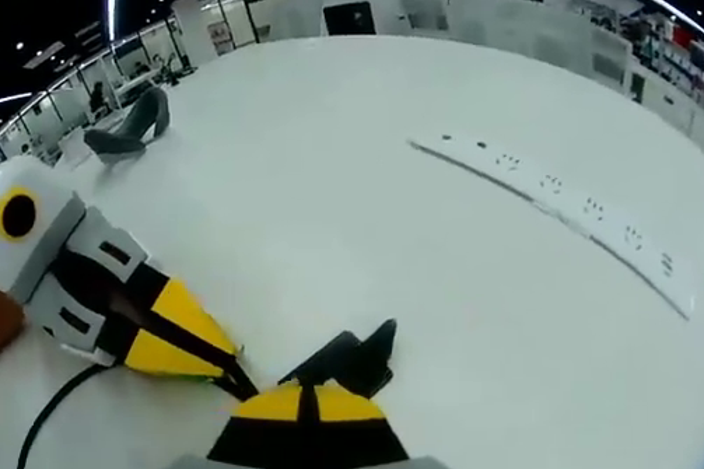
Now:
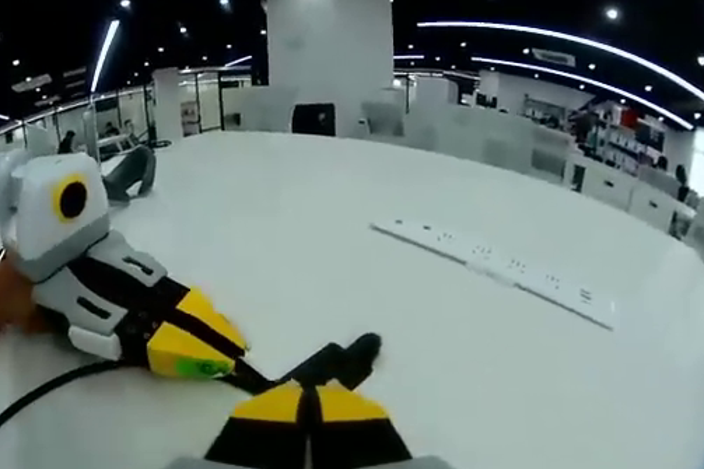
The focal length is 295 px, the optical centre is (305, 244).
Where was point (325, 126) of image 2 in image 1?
[362, 25]
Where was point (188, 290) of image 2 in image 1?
[167, 280]
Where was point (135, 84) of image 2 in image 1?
[155, 21]
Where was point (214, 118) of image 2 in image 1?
[247, 32]
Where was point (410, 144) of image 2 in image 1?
[457, 39]
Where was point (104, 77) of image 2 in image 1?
[119, 24]
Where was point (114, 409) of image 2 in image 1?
[119, 411]
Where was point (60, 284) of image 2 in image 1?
[45, 296]
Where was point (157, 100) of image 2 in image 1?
[182, 28]
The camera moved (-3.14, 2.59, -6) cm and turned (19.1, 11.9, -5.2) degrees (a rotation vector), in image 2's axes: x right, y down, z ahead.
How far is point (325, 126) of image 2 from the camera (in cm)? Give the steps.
In image 1: (362, 25)
Lens distortion: too large to triangulate
Depth by eye ≈ 253.7 cm
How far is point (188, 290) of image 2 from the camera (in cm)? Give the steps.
In image 1: (167, 280)
Lens distortion: too large to triangulate
Depth by eye ≈ 17.2 cm
